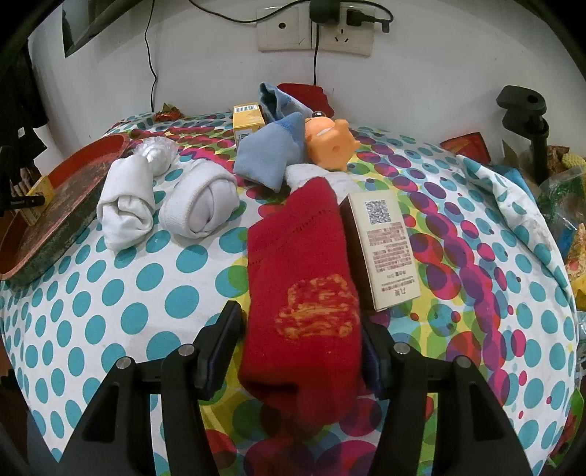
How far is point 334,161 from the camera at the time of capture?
0.638 feet

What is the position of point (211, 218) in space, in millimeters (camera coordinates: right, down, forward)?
(-57, -21, 151)

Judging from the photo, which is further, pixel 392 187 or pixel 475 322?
pixel 392 187

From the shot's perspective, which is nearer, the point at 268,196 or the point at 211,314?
the point at 211,314

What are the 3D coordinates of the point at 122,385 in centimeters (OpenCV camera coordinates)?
(-5.8, 4.7, 5.0)

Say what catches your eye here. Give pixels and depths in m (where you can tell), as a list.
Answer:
- black clamp [524, 110]
- orange rubber toy [332, 141]: 0.179 m
- dotted cloth [110, 293]: 0.131 m
- blue sock [271, 154]: 0.166 m
- tray [62, 198]
- red sock [300, 293]: 0.089 m

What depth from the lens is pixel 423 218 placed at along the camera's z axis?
0.568ft

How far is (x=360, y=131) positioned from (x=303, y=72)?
128mm

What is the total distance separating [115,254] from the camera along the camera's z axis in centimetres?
15.4

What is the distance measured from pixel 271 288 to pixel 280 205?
9.9 centimetres

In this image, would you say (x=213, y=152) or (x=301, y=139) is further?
(x=213, y=152)

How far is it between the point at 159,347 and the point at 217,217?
96 mm

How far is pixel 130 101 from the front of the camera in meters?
0.365

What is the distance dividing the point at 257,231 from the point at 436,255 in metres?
0.132

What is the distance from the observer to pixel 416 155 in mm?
248

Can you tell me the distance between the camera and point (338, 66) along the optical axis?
24.1 cm

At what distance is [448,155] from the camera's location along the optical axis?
258mm

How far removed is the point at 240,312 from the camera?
0.363 feet
